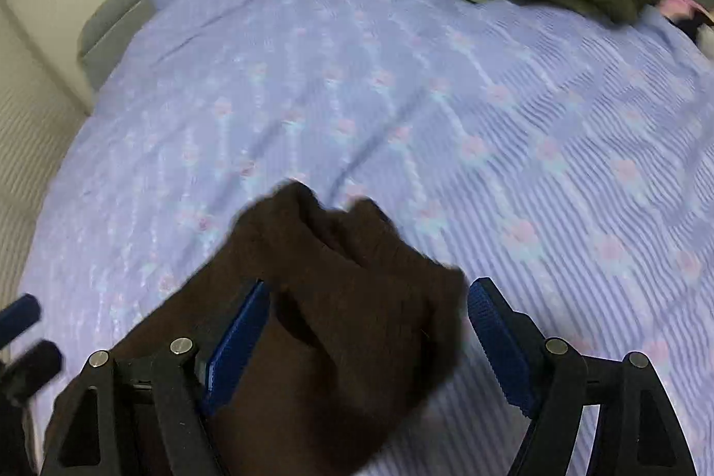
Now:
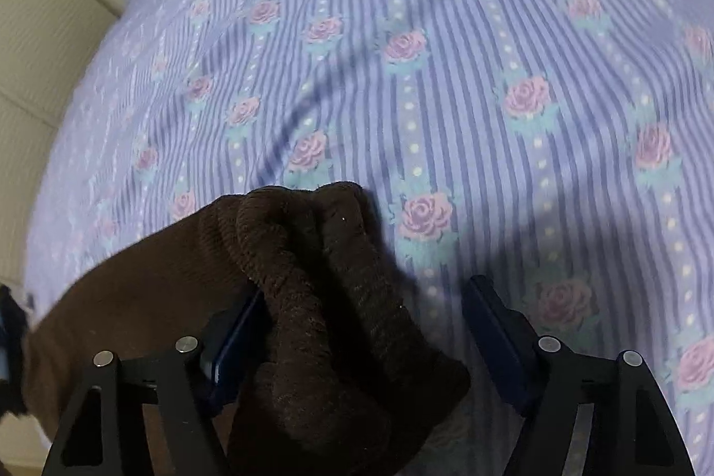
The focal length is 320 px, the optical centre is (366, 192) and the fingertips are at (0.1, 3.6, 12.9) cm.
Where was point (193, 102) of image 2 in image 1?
[245, 179]
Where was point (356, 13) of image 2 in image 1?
[364, 116]
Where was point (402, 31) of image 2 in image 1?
[396, 124]
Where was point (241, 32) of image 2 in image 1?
[274, 129]
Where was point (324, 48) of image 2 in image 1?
[348, 140]
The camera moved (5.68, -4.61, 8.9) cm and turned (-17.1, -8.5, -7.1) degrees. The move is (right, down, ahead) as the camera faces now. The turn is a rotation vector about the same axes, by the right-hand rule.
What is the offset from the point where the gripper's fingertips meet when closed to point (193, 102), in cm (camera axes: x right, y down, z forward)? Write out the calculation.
Match in image 1: (245, 179)
Lens distortion: too large to triangulate
Depth by eye ≈ 19.4 cm
Right of the camera ≈ -12.1 cm
Down from the camera ≈ -6.3 cm
From the fingertips = (right, down, depth) - fingertips = (-12.1, -6.3, 19.4) - (0.1, 3.6, 12.9) = (-12.2, -9.9, 6.5) cm
If I closed now, would that point be between the fingertips? no
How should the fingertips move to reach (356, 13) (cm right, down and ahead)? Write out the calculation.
Match in image 1: (364, 116)
Lens distortion: large, but it mostly cancels out here
With the camera's turn undone = (364, 116) rotated by (17.1, 8.5, 7.1) degrees = (432, 6)
Disparity in x = 432 - 356 = 76 px
Pixels from centre = 432 - 366 = 66 px
Depth = (focal length · move right - pixels from centre · move ahead) / disparity = (320 · 5.68 - 66 · 8.9) / 76 = (1817.6 - 587.4) / 76 = 1230.2 / 76 = 16.2 cm
Right of the camera ≈ -0.5 cm
Down from the camera ≈ -10.2 cm
From the fingertips = (right, down, depth) - fingertips = (-0.5, -10.2, 16.2) - (0.1, 3.6, 12.9) = (-0.6, -13.8, 3.3) cm
If I closed now, would that point be between the fingertips? no
